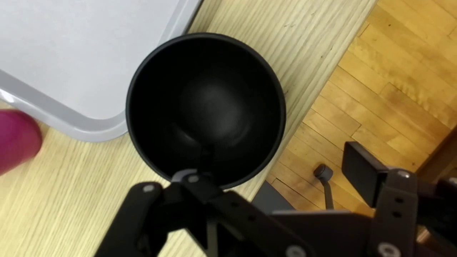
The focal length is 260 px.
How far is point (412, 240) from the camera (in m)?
0.072
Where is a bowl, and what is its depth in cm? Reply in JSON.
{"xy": [205, 108], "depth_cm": 25.0}
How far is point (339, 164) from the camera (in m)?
1.014
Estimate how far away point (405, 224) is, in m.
0.078
